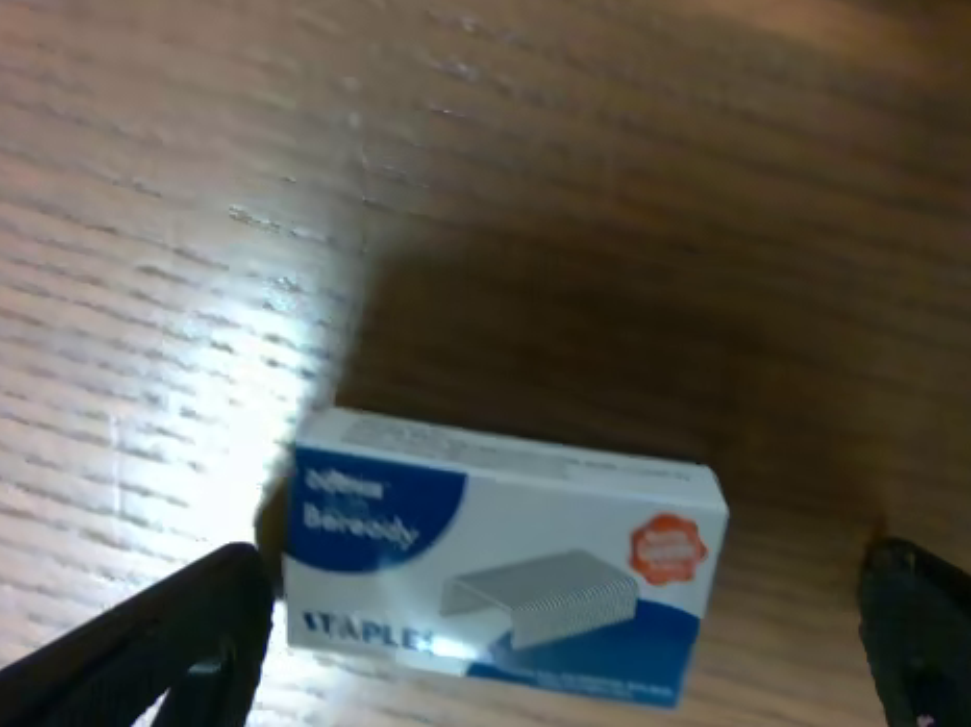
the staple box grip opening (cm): 3
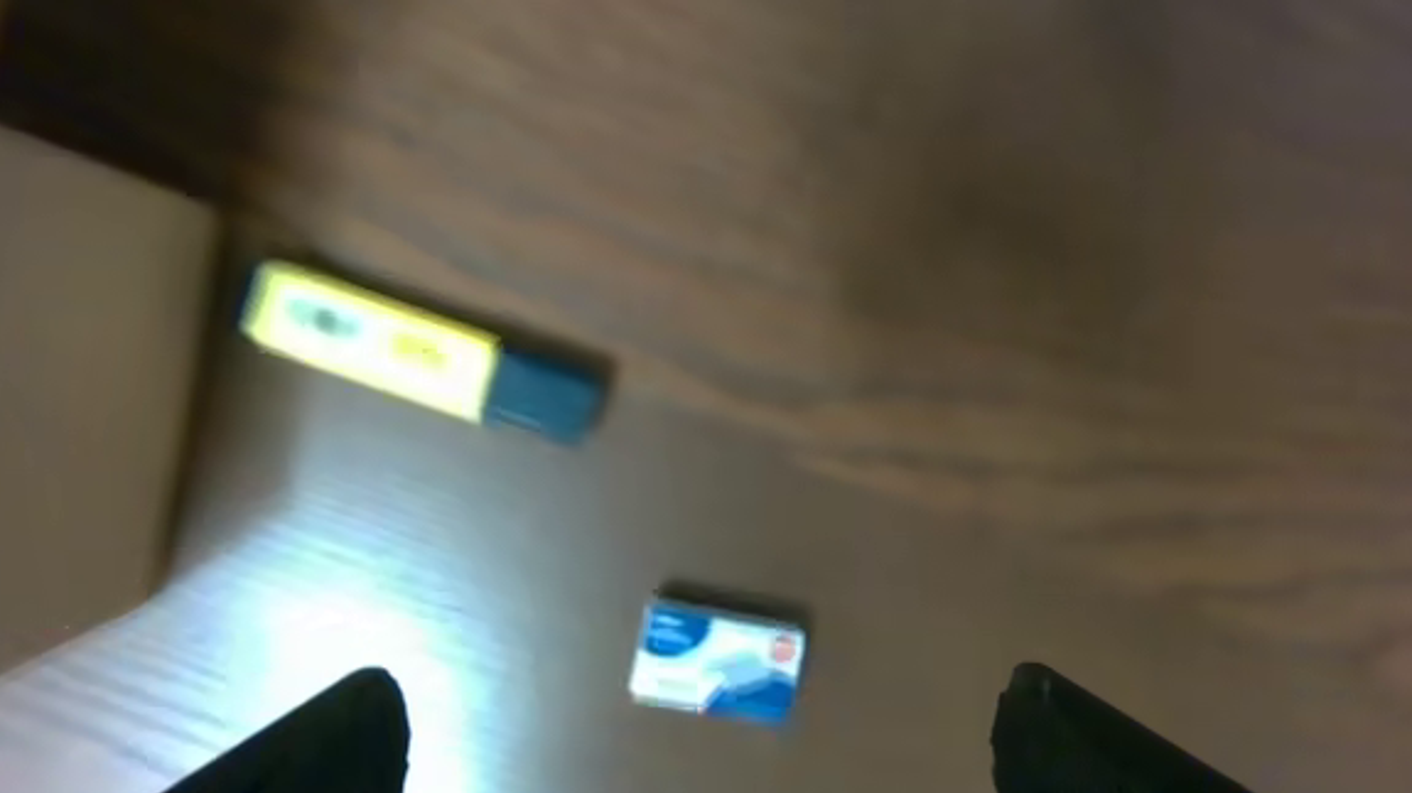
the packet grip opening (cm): 3
